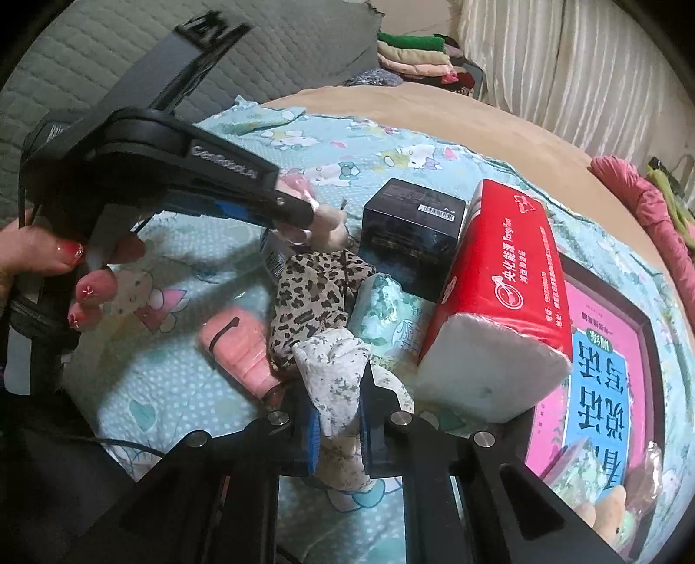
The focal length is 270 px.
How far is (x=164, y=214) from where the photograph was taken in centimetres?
26.9

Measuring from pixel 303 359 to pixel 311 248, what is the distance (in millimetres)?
112

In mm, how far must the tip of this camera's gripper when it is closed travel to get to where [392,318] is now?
39

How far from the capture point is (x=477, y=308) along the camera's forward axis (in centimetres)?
10.5

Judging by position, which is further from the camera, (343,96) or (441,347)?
(343,96)

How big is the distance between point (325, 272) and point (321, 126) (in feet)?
1.514

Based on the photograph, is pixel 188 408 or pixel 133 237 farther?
pixel 188 408

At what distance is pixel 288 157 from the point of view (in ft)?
1.243

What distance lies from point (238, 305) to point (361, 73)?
4.917 ft

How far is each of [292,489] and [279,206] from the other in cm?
16.7

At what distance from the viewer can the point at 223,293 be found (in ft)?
0.677

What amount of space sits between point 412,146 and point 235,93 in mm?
580

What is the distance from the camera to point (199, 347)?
0.175m

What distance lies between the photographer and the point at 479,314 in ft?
0.337

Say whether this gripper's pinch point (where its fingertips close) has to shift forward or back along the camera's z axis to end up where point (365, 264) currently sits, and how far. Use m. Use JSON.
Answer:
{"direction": "forward", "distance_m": 0.050}

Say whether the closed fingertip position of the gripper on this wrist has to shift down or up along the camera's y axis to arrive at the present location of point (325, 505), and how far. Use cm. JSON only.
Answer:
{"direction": "down", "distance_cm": 8.0}

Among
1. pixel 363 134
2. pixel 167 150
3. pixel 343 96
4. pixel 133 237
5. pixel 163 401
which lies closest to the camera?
pixel 167 150

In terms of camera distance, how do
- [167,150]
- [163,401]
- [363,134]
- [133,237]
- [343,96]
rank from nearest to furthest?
[167,150], [133,237], [163,401], [363,134], [343,96]

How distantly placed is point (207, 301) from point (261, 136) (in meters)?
0.395

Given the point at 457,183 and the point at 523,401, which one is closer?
the point at 523,401

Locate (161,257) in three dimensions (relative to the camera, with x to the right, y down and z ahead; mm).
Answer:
(-184, -41, 226)

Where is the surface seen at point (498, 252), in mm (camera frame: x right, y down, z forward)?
(87, -25, 131)

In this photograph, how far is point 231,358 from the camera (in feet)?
0.506

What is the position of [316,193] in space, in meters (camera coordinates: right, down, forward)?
(-0.033, -0.126, 0.310)

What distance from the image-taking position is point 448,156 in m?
0.416

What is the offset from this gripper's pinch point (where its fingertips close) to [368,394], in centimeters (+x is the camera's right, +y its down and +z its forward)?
(0.8, -0.1, -3.5)

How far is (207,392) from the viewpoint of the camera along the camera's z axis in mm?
156
